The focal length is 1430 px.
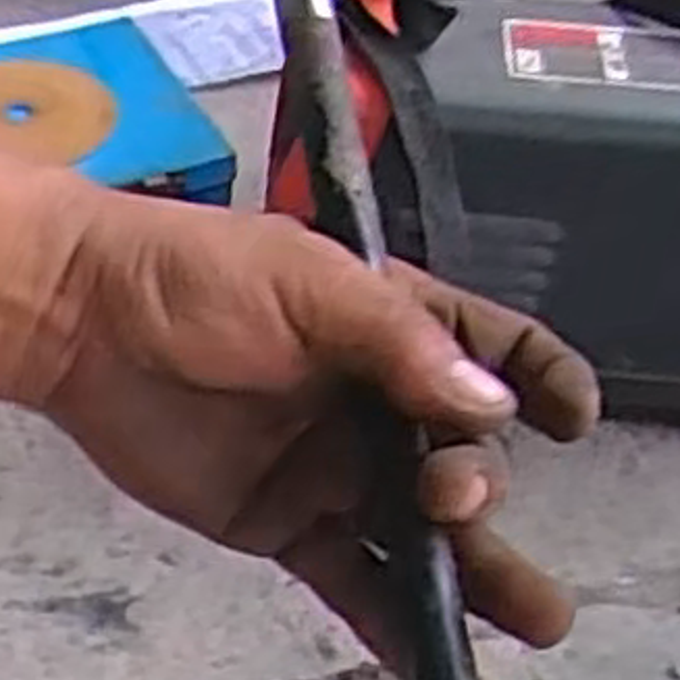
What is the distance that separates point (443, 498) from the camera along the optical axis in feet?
1.070

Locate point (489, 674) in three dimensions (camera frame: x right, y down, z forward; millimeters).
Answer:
(61, 136, 576)

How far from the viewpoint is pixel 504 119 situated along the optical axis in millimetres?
601

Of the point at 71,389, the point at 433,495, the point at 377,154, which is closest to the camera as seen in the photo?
the point at 433,495

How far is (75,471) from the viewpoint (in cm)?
63.2

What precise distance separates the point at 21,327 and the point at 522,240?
1.006 feet

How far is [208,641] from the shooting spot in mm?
568

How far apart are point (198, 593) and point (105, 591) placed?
0.128ft

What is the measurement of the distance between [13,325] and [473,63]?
1.043ft

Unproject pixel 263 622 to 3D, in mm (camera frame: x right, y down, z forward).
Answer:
(-31, 116, 578)

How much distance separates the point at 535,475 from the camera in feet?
2.180

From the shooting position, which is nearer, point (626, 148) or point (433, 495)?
point (433, 495)

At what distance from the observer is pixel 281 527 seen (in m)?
0.376

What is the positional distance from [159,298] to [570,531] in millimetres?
332

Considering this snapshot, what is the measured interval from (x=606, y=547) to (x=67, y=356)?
0.335m

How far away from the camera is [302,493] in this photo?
37.6cm

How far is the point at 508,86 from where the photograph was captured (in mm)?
610

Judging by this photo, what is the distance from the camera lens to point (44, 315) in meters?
0.359

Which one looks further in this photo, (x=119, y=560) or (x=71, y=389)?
(x=119, y=560)

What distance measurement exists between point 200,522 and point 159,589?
0.216m

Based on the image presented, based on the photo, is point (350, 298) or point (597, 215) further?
point (597, 215)

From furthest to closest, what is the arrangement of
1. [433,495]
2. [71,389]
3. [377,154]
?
[377,154]
[71,389]
[433,495]

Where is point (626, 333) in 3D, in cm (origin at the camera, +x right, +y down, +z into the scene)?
(12.9, -0.2, 66.5)
